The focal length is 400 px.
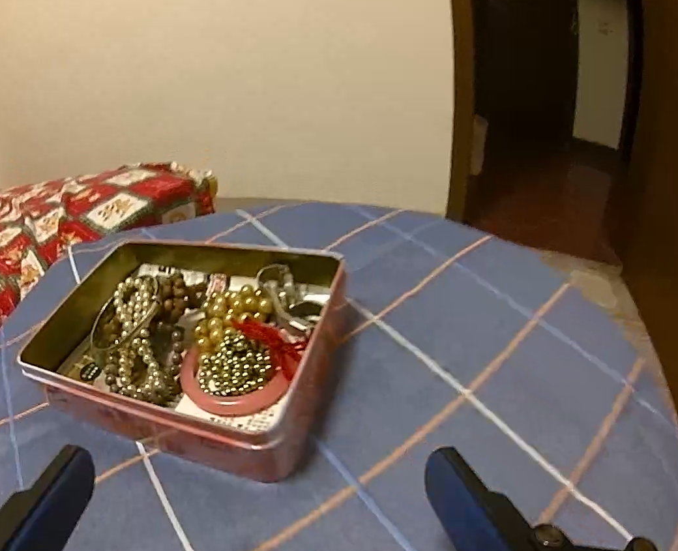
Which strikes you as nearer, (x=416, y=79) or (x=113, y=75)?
(x=416, y=79)

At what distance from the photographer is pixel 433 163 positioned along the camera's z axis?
136.4 cm

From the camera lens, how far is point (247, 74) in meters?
1.270

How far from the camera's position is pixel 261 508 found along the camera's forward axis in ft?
0.578

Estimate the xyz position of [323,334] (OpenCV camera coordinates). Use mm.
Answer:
(-9, 34, 228)

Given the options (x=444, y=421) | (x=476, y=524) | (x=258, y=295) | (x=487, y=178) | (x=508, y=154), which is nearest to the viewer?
(x=476, y=524)

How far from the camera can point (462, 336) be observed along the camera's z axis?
10.66 inches

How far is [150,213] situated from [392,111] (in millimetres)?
1014

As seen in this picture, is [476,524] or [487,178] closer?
[476,524]

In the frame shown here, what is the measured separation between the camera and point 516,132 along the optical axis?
260.3cm

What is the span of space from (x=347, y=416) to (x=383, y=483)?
0.048 metres

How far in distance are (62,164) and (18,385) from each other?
190.6 centimetres

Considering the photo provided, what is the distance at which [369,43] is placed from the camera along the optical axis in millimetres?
1145

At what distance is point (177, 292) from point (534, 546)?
0.810 ft

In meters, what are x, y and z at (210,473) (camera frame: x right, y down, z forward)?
(-0.068, 0.109, 0.192)

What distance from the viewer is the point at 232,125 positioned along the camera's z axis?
55.21 inches

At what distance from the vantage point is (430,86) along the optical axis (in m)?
1.197

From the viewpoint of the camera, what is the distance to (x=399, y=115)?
128.1 centimetres

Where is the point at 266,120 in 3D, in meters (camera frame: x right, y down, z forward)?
(-0.239, -0.573, 1.376)

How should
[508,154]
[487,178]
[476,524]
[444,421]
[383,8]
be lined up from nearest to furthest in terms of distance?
[476,524]
[444,421]
[383,8]
[487,178]
[508,154]

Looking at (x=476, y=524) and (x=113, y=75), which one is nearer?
(x=476, y=524)

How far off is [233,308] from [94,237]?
28.7 centimetres

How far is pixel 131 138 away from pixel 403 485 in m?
1.745
